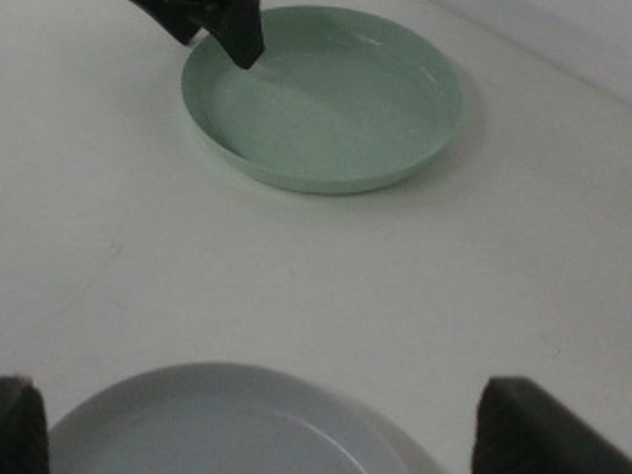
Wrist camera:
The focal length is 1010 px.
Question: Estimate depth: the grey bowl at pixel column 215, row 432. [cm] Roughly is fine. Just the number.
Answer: 48

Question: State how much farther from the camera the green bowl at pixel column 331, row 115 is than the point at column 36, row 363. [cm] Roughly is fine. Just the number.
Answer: 14

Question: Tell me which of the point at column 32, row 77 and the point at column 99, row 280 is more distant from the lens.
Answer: point at column 32, row 77

